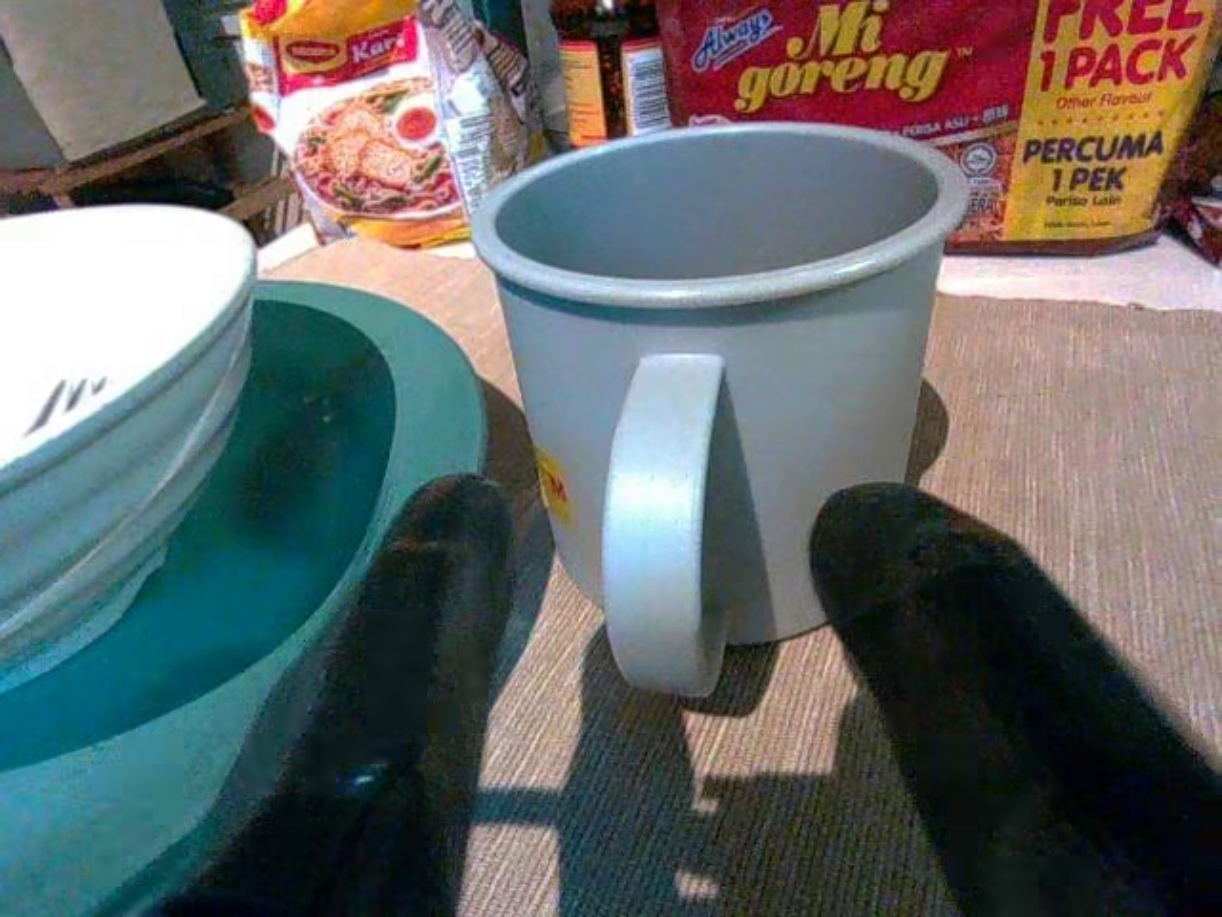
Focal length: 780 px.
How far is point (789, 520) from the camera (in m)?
0.127
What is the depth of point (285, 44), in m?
0.325
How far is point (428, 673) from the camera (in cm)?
6.6
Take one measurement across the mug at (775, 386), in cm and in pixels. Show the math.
Physical span ~ 6.9 cm
Opposite edges: (536, 451), (925, 346)
Apparent span = sqrt((925 - 536)**2 + (451 - 346)**2) = 403 px
